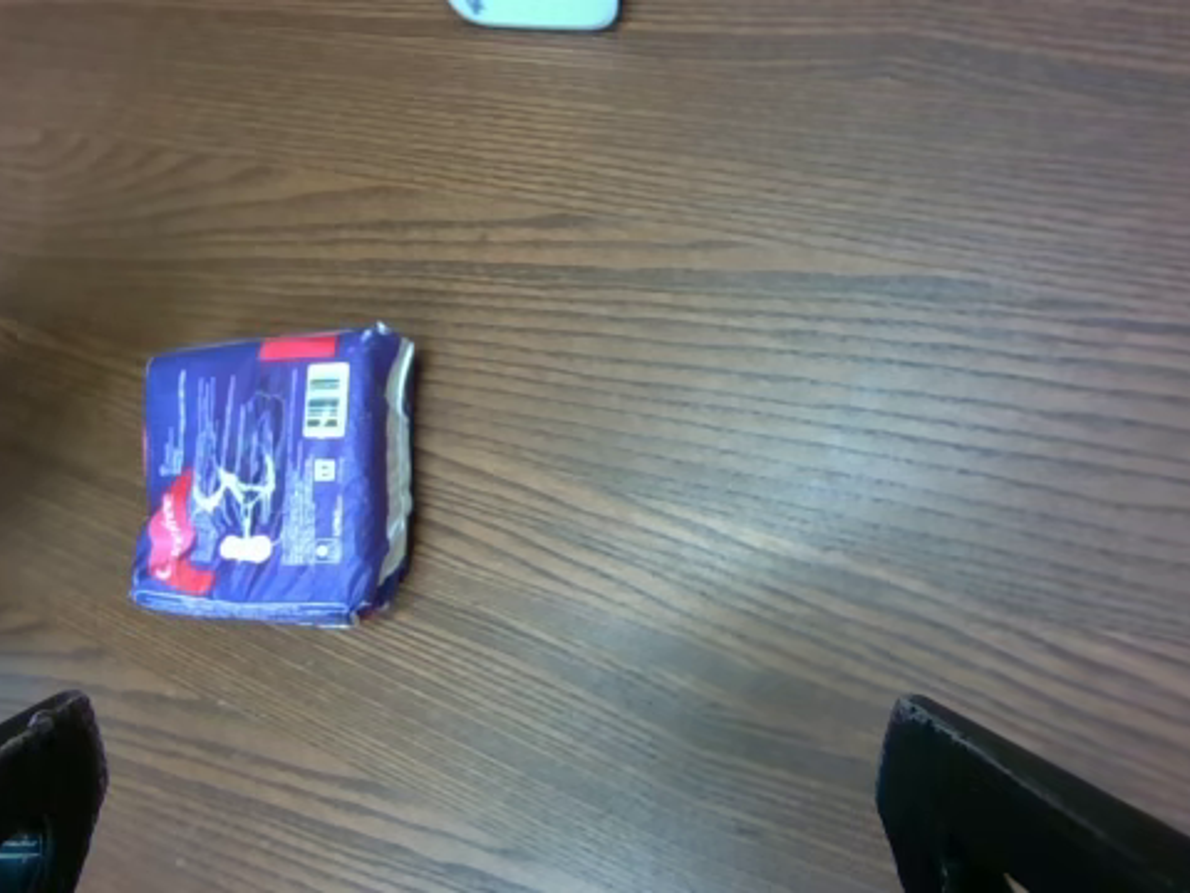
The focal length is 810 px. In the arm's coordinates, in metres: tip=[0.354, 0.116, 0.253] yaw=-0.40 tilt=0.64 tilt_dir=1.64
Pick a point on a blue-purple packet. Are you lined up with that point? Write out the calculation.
Blue-purple packet: at (271, 546)
Spot straight below the gripper: (687, 606)
Offset right in the image ≈ -0.167 m
Offset up in the image ≈ 0.024 m
Image right, in the arm's axes = (cos(yaw), sin(yaw)) = (cos(-0.40), sin(-0.40)) = (0.921, -0.389)
Image up, in the arm's axes = (-sin(yaw), cos(yaw)) = (0.389, 0.921)
Move = offset right * image right + offset up * image up = -0.167 * (0.921, -0.389) + 0.024 * (0.389, 0.921) = (-0.144, 0.087) m
Target = tip + move = (0.354, 0.116) + (-0.144, 0.087) = (0.210, 0.203) m
Distance to move = sqrt((-0.144)^2 + 0.087^2) = 0.168 m
Lined up (within 0.02 m)? 0.168 >= 0.02, so no
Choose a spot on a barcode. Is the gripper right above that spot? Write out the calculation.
Barcode: at (326, 373)
Spot straight below the gripper: (687, 606)
Offset right in the image ≈ -0.145 m
Offset up in the image ≈ 0.098 m
Image right, in the arm's axes = (cos(yaw), sin(yaw)) = (cos(-0.40), sin(-0.40)) = (0.921, -0.389)
Image up, in the arm's axes = (-sin(yaw), cos(yaw)) = (0.389, 0.921)
Move = offset right * image right + offset up * image up = -0.145 * (0.921, -0.389) + 0.098 * (0.389, 0.921) = (-0.095, 0.147) m
Target = tip + move = (0.354, 0.116) + (-0.095, 0.147) = (0.259, 0.263) m
Distance to move = sqrt((-0.095)^2 + 0.147^2) = 0.175 m
Lined up (within 0.02 m)? 0.175 >= 0.02, so no
